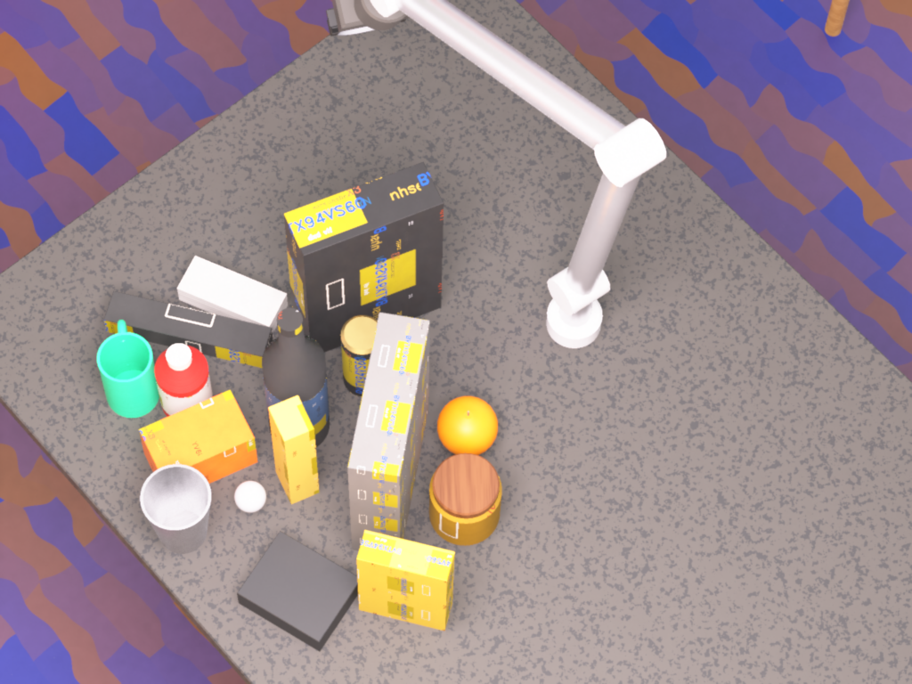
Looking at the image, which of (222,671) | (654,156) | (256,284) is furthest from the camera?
(222,671)

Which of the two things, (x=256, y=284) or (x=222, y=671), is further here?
(x=222, y=671)

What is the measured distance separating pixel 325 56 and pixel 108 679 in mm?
1047

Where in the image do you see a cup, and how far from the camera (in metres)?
(177, 507), 3.220 metres

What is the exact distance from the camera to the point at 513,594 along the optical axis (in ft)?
10.475

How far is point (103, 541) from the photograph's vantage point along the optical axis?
13.249 feet

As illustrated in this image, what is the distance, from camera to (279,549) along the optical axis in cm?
317.3

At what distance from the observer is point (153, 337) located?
10.876 ft

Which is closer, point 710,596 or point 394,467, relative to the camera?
point 394,467

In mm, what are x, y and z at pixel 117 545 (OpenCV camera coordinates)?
(-522, 313, 4036)

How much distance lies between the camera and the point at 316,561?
316.7 cm

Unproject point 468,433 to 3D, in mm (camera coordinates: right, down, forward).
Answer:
(15, 112, 3214)

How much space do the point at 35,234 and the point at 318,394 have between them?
1.260 meters

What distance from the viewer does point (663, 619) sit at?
3182mm

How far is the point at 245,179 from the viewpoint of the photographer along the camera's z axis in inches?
135.18

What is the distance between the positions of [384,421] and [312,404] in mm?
177

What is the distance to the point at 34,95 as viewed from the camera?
437.6 cm

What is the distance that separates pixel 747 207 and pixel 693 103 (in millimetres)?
214
